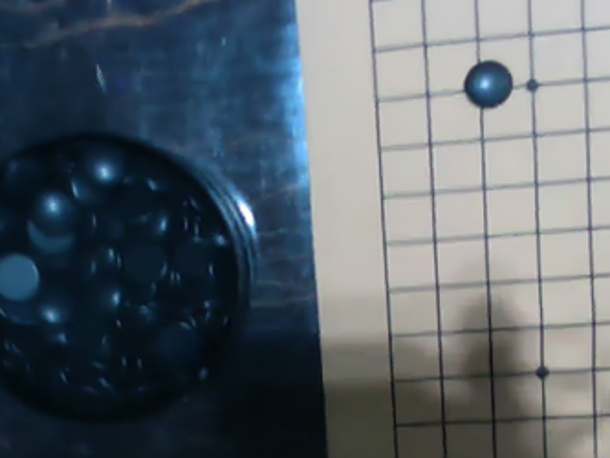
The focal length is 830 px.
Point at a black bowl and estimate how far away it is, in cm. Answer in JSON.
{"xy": [105, 250], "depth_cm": 36.6}
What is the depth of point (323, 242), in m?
0.400
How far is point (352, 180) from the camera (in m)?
0.395
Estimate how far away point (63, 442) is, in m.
0.423
